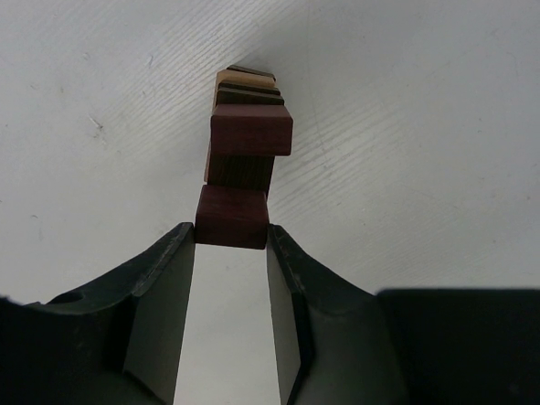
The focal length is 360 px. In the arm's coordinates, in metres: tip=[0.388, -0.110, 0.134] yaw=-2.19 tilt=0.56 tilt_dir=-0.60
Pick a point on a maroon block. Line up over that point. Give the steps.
Maroon block: pixel (232, 215)
Where the gripper would land: (230, 231)
Error right in the image ≈ 0.001 m
Error up in the image ≈ 0.008 m
Image right, in the arm's axes = (cos(yaw), sin(yaw)) = (cos(-2.19), sin(-2.19)) = (-0.580, -0.814)
Image up, in the arm's axes = (-sin(yaw), cos(yaw)) = (0.814, -0.580)
Move = error right × image right + error up × image up = 0.001 × (-0.580, -0.814) + 0.008 × (0.814, -0.580) = (0.006, -0.005) m
Target = tip + move = (0.388, -0.110) + (0.006, -0.005) = (0.394, -0.115) m
Length of the move = √(0.006² + (-0.005)²) = 0.008 m
Already lined up (within 0.02 m)? 0.008 < 0.02, so yes
